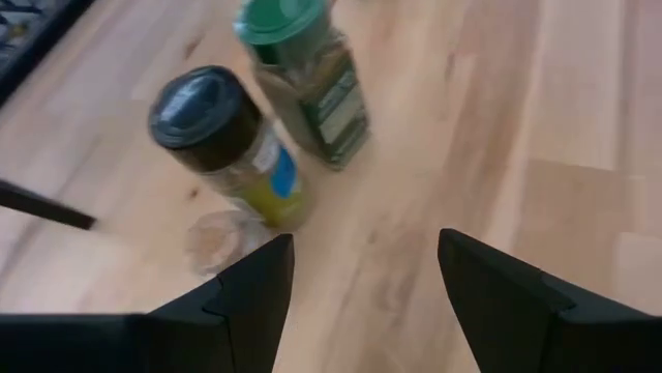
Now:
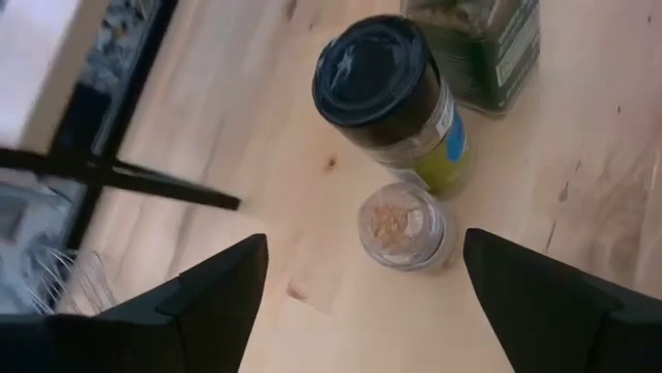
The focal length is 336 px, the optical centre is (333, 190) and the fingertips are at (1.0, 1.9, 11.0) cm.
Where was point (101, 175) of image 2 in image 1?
out of view
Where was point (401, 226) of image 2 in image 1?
[218, 245]
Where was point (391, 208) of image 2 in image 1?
[214, 230]
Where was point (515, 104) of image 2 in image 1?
[350, 162]
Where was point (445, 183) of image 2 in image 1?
[280, 218]
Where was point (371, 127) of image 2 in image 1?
[191, 153]
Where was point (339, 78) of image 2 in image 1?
[173, 108]
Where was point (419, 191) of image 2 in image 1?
[250, 220]
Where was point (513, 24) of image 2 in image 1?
[333, 95]
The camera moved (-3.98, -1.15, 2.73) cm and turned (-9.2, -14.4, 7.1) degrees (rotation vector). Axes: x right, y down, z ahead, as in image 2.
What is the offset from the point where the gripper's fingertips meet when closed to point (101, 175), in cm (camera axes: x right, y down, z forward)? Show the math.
Same point in image 1: out of view, so can't triangulate
Depth by eye: about 19.3 cm
Right of the camera: about -13.5 cm
Down from the camera: about -0.9 cm
Offset = (right, down, depth) - fingertips = (-13.5, -0.9, 19.3) - (1.0, 1.9, 11.0) = (-14.5, -2.8, 8.3) cm
If I closed now, would that point be between the fingertips? no
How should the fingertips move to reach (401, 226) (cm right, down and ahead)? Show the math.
Same point in image 1: (218, 245)
Lens distortion: small
Without the rotation = (218, 245) rotated by (9.2, 14.4, -7.1) degrees = (311, 197)
Parallax in x = 311 - 401 = -90 px
Pixels from centre = 311 - 333 = -22 px
Depth = (focal length * move right - pixels from centre * move ahead) / parallax = (336 * (-3.98) - (-22) * 2.73) / (-90) = (-1337.28 - (-60.06)) / (-90) = -1277.22 / (-90) = 14.2 cm
Right of the camera = (x - centre x) * depth / focal length = (401 - 333) * 14.2 / 336 = 2.9 cm
Down from the camera = (y - centre y) * depth / focal length = (226 - 190) * 14.2 / 336 = 1.5 cm
Offset = (right, down, depth) - fingertips = (2.9, 1.5, 14.2) - (1.0, 1.9, 11.0) = (1.9, -0.4, 3.2) cm
If I closed now, would that point be between the fingertips? no
